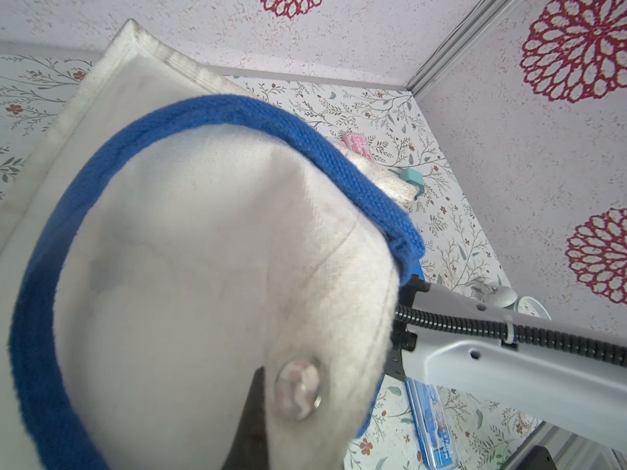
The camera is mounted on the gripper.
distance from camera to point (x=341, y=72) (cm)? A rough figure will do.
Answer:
Approximately 62 centimeters.
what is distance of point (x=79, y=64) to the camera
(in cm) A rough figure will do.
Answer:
Approximately 32 centimeters.
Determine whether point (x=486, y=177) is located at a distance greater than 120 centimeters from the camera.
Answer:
No.
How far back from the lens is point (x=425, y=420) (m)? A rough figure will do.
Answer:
Approximately 0.40 meters.
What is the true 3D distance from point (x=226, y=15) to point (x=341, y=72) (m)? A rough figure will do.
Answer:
Approximately 0.29 meters.
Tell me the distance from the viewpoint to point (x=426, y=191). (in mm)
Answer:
Approximately 590 millimeters.
